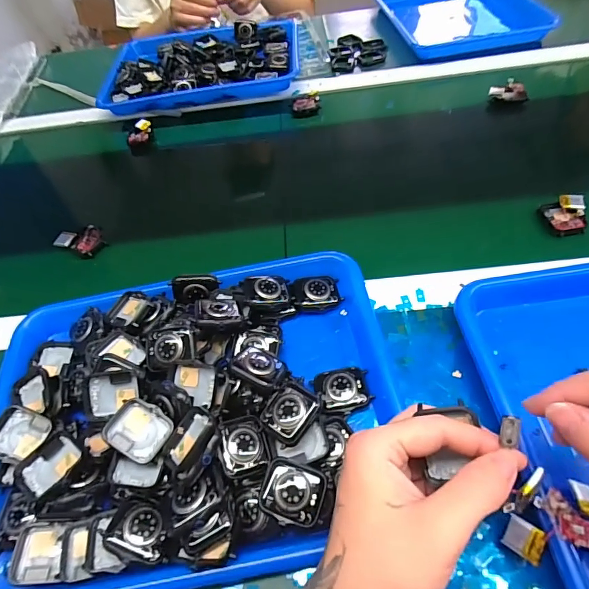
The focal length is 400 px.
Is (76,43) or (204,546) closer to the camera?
(204,546)

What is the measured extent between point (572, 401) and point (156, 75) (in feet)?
2.38

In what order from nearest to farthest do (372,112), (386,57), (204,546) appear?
(204,546) → (372,112) → (386,57)

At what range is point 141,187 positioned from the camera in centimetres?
220.1

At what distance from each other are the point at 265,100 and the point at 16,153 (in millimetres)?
1560

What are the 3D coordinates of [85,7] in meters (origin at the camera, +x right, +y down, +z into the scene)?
(-1.057, -1.455, 2.019)

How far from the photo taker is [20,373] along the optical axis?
13.97 inches

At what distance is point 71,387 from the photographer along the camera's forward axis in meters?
0.34

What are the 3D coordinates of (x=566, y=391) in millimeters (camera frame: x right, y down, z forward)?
(140, 50, 205)

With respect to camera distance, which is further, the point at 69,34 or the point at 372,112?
the point at 69,34

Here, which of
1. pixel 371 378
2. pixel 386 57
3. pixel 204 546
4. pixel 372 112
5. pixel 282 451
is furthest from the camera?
pixel 386 57

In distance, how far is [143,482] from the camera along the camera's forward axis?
11.07 inches

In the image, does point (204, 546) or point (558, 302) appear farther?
point (558, 302)

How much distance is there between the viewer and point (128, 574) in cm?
25.8

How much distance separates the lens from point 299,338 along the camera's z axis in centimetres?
37.0

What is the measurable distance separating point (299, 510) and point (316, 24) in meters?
0.87

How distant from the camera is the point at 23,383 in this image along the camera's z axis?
0.35m

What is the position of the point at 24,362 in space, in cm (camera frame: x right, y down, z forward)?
(-24.5, 6.1, 36.2)

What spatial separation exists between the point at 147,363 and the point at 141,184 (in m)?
2.12

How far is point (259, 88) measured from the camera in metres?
0.63

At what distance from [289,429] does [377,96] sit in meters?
0.53

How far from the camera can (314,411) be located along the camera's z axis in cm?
29.7

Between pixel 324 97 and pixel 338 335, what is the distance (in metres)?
0.42
